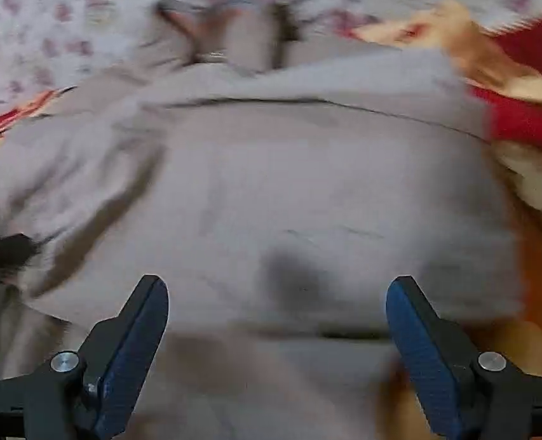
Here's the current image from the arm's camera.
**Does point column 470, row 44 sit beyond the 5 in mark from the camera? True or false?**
true

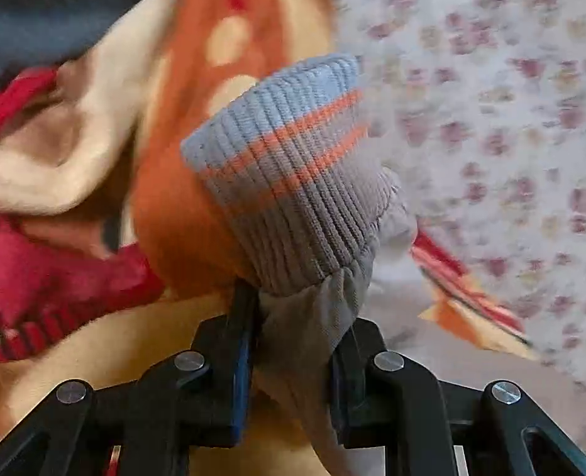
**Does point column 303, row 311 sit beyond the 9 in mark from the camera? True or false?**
false

